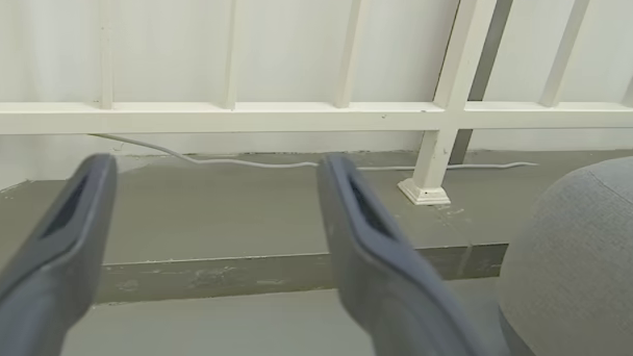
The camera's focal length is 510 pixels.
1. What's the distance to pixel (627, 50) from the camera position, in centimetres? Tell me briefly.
In camera coordinates, pixel (627, 50) has a depth of 110.6 centimetres.
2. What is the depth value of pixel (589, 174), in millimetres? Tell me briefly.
From the lens, pixel (589, 174) is about 651 millimetres away.
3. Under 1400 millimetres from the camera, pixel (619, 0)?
Yes
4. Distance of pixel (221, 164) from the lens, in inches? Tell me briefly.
Pixel (221, 164) appears at a camera distance of 39.1 inches.
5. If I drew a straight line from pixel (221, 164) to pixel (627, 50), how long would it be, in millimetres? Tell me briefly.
A straight line from pixel (221, 164) to pixel (627, 50) would be 819 millimetres long.
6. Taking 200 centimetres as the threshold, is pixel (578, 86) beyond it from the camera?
No
